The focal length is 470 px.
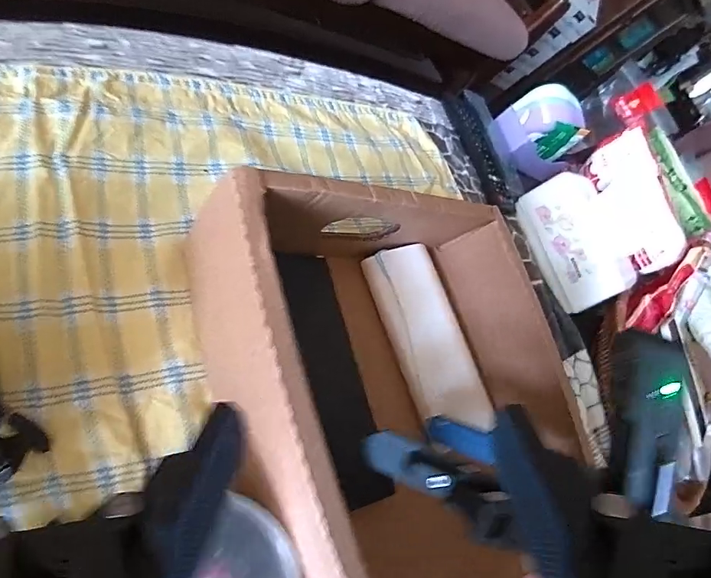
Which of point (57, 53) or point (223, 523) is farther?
point (57, 53)

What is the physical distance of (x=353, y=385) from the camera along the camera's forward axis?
291mm

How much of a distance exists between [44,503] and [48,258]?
0.129 m

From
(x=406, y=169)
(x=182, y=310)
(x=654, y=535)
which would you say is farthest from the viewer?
(x=406, y=169)

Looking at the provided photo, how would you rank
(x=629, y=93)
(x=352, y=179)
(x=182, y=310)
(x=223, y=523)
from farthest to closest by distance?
(x=629, y=93) → (x=352, y=179) → (x=182, y=310) → (x=223, y=523)

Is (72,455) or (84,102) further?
(84,102)

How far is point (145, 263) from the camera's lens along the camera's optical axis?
26.0cm

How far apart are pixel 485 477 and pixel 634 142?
0.550 meters

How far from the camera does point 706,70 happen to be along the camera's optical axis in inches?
90.48

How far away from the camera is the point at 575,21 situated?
1.590 meters

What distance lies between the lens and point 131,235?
0.855 feet

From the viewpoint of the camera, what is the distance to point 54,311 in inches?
8.41

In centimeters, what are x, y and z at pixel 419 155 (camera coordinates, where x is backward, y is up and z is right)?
(-48.4, 14.2, 6.7)

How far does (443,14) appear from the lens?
39.77 inches

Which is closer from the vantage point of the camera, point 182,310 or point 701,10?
point 182,310

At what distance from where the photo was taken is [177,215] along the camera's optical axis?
0.935ft

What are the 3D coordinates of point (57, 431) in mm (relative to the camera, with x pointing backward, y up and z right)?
(-192, -69, -147)

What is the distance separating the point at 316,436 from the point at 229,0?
33.98 inches

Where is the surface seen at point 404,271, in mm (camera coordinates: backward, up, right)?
(-356, 13, 37)

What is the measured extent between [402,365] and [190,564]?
274 millimetres

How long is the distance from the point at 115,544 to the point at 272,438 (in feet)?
0.423

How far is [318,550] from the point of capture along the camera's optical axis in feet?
0.565

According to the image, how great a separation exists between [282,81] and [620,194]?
43.5 centimetres
